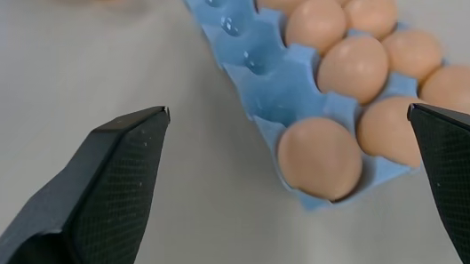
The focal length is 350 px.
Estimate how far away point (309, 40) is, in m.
0.244
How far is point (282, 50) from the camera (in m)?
0.247
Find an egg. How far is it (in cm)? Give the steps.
Pixel: (320, 164)
Edges: (280, 141), (361, 173)
Span in the image = √((361 − 280)² + (173 − 141)²) = 87 px
Actual span ≈ 4.4 cm
Distance from the camera = focal length × actual span ÷ span in the image = 350 × 4.4 ÷ 87 = 17.7 cm
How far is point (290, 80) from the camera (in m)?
0.229
